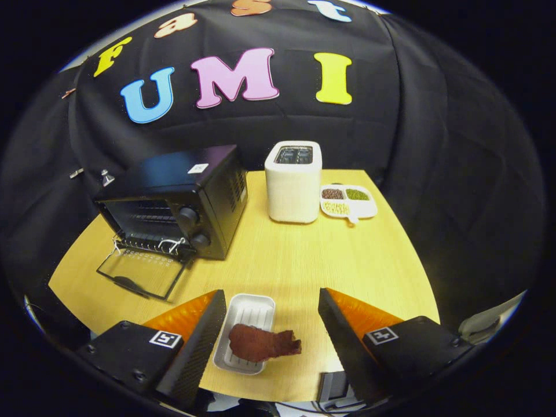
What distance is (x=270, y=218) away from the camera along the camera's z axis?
460mm

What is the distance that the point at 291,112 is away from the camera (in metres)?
0.68

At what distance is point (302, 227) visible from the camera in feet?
1.39

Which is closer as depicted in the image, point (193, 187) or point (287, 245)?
point (193, 187)

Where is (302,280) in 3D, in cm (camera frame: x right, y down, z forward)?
(4.4, 14.2, 30.4)

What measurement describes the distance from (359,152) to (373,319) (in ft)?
2.87

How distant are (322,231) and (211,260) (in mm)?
246

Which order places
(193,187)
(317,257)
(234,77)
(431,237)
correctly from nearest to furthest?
(193,187)
(317,257)
(234,77)
(431,237)

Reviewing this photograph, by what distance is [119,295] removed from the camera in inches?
10.20

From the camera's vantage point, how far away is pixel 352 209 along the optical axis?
1.453ft

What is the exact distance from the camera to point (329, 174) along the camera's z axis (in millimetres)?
642

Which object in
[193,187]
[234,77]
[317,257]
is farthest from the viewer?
[234,77]

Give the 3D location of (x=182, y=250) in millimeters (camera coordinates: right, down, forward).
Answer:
(-195, 97, 344)

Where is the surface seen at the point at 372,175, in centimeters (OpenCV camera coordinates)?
(48.5, -20.0, 88.1)

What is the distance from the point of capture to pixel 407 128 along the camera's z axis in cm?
64.7

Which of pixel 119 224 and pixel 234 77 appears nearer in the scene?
pixel 119 224

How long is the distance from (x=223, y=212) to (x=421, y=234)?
94.3 cm

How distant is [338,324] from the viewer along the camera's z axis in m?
0.09

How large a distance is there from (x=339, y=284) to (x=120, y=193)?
456 millimetres

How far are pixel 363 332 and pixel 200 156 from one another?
17.01 inches

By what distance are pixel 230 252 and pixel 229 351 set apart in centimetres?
22.7

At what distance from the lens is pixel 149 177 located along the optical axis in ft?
1.04

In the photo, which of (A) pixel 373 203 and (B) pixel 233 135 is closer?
(A) pixel 373 203
